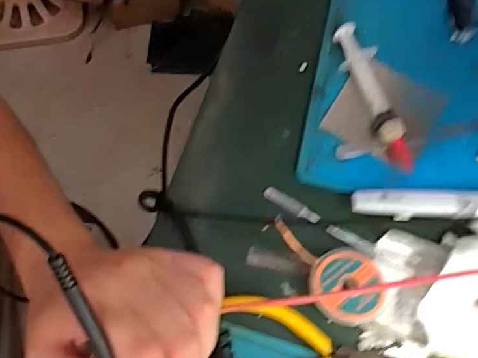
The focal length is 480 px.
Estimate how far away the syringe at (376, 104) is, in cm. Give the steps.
Opposite edges: (347, 22), (403, 170)
Real span ≈ 10.7 cm
Apparent span = √((403 − 347)² + (170 − 22)²) = 158 px
Distance = focal length × real span ÷ apparent span = 480 × 10.7 ÷ 158 = 32.5 cm
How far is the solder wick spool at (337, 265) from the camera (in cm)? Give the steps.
Opposite edges: (280, 217), (334, 322)
Real span ≈ 7.1 cm
Apparent span = √((334 − 280)² + (322 − 217)²) = 118 px
Distance = focal length × real span ÷ apparent span = 480 × 7.1 ÷ 118 = 28.9 cm
